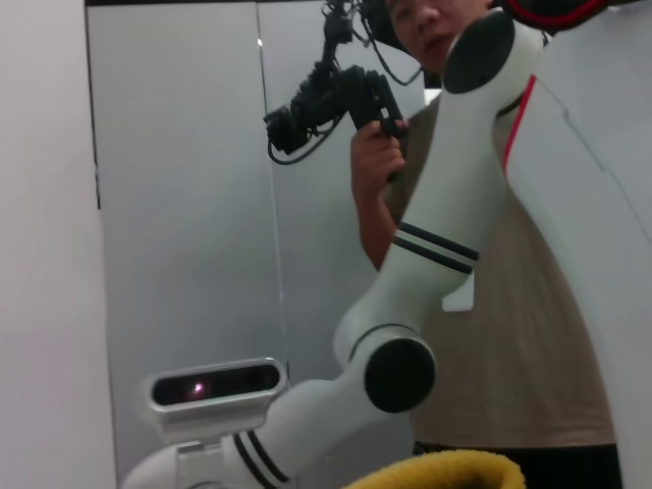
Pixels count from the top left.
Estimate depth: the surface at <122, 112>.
Approx. 1.42 m.

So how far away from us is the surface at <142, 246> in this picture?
Approx. 1.39 m.

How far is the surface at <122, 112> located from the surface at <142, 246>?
Approx. 0.31 m.

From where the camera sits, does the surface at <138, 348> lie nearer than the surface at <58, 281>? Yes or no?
No.

